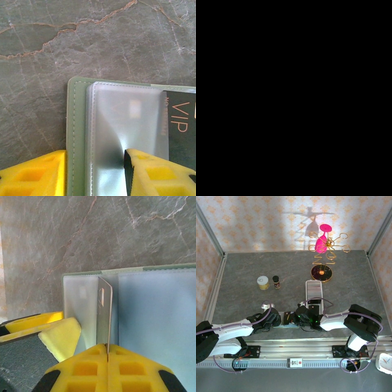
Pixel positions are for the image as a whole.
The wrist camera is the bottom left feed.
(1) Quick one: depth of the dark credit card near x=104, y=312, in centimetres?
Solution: Around 10.6cm.
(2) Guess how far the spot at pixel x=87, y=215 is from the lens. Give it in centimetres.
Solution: Around 14.4cm.
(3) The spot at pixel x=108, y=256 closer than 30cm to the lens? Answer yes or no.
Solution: Yes.
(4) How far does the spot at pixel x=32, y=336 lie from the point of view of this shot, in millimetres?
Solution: Around 114mm.
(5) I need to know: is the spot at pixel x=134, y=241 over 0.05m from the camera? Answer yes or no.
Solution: Yes.
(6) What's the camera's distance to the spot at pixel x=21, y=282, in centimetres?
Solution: Around 33.4cm.
